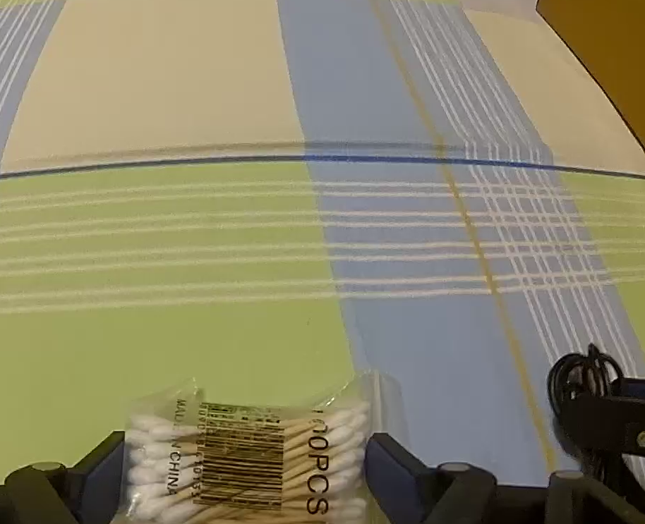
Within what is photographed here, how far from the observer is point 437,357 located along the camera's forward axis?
0.196 m

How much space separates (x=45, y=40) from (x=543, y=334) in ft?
1.040

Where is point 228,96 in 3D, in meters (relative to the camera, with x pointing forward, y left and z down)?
(0.261, 0.047, -0.087)

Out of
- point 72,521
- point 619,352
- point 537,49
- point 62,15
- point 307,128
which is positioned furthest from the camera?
point 537,49

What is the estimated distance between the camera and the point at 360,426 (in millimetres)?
151

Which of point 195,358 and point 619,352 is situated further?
point 619,352

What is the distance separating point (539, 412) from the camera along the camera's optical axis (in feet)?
0.622

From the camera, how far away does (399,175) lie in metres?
0.248

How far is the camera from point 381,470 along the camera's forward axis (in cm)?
12.7

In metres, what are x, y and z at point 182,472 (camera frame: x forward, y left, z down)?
(0.128, 0.036, 0.056)

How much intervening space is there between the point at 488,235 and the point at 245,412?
147mm

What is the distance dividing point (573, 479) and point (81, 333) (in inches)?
6.42

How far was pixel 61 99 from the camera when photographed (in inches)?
9.57

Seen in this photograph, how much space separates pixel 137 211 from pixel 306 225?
0.071 metres

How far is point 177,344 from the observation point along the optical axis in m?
0.180

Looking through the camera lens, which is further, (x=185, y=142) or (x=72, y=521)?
(x=185, y=142)

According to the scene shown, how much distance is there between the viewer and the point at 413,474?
0.109m

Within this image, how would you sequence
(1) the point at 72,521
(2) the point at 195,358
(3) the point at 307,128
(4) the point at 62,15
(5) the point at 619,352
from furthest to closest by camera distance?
(4) the point at 62,15, (3) the point at 307,128, (5) the point at 619,352, (2) the point at 195,358, (1) the point at 72,521

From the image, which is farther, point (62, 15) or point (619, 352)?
point (62, 15)

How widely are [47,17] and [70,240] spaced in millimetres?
196

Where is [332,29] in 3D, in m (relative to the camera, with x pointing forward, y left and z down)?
(0.315, -0.010, -0.149)

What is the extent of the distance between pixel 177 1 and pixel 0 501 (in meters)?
0.325

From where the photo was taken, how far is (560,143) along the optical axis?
0.965 feet
